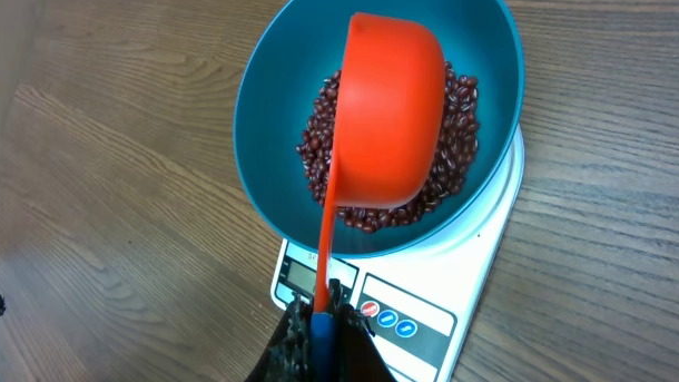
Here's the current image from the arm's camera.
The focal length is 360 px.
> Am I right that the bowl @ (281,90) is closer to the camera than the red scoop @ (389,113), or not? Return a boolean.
False
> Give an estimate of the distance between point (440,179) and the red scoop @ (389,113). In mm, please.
129 millimetres.
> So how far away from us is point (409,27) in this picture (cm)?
10.9 centimetres.
